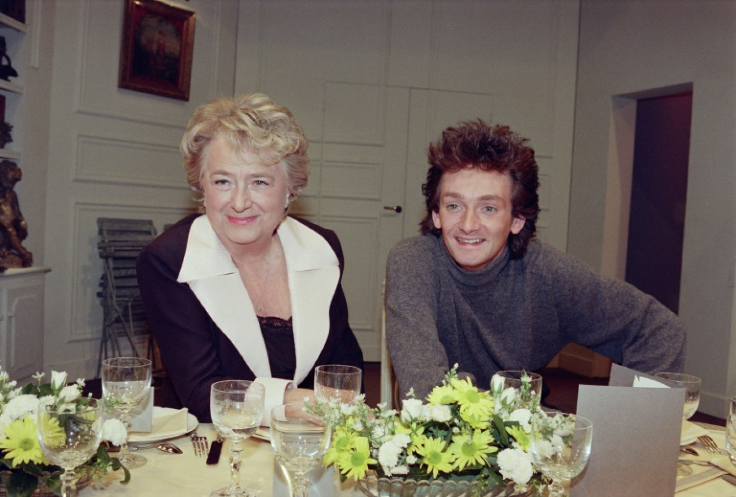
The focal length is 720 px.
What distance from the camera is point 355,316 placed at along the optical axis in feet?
18.6

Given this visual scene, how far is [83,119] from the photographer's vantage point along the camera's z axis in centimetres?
477

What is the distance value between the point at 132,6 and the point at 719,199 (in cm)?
405

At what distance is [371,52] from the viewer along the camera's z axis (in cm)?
560

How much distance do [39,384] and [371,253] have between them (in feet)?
14.8

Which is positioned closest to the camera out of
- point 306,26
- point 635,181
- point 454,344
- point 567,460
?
point 567,460

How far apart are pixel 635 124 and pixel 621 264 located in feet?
4.44

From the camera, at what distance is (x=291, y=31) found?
5488mm

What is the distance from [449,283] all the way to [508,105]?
408 cm

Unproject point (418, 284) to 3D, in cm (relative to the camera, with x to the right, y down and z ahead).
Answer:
(13, 9, 189)

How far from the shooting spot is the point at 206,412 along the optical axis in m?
1.68

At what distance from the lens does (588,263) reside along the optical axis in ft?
18.6

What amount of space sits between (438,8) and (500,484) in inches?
202

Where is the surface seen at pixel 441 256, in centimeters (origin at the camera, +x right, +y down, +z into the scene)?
(21, 2, 203)

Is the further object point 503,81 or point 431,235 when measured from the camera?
point 503,81

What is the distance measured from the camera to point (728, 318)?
4.47 meters

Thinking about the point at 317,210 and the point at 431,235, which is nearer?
the point at 431,235

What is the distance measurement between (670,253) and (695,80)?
2028mm

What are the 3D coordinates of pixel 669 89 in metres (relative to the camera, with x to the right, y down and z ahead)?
(2.13, -1.12, 5.11)

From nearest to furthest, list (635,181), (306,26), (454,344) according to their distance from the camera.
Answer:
(454,344), (306,26), (635,181)

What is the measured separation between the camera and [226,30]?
17.7ft

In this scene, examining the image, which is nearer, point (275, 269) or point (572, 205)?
point (275, 269)

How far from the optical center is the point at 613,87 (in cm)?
549
